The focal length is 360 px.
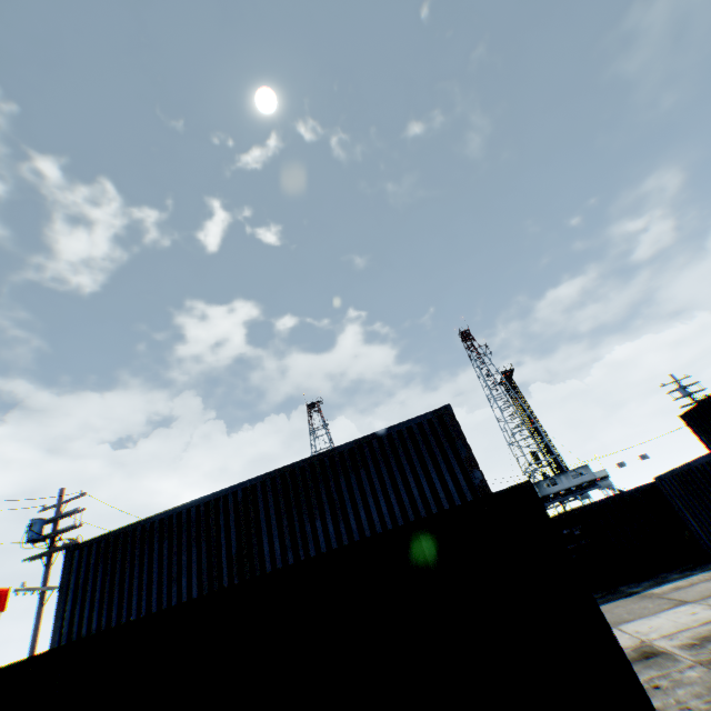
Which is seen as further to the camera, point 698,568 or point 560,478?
point 560,478

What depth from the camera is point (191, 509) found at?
34.0 ft

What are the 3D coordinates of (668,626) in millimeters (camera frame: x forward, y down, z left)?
(8031, 6111, -7065)

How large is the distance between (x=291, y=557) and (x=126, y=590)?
15.9 ft

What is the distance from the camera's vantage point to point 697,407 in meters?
20.1

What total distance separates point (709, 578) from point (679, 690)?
831 cm

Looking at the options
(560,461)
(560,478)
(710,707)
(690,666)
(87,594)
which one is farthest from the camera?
(560,461)

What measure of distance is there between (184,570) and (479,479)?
8137mm

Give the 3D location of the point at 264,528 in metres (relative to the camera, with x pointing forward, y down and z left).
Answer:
(9.55, 4.64, 2.43)

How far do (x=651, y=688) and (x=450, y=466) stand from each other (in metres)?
4.81

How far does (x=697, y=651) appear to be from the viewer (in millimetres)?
6328

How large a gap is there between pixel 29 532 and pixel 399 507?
15.6m

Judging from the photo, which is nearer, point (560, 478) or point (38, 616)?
point (38, 616)

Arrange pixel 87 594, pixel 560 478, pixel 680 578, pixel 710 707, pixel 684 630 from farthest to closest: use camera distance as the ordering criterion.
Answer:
pixel 560 478 → pixel 680 578 → pixel 87 594 → pixel 684 630 → pixel 710 707

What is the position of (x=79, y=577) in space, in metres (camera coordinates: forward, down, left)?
(10.25, 6.39, 7.96)

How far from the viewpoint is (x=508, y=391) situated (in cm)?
5931

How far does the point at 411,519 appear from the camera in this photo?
8.73 metres

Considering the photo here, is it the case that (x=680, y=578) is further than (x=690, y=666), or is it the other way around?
(x=680, y=578)

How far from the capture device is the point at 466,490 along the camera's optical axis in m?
8.73

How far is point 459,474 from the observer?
895cm

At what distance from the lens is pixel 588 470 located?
43.8 meters

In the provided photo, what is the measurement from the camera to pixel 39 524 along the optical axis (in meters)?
14.5

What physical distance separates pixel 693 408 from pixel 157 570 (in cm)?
2713
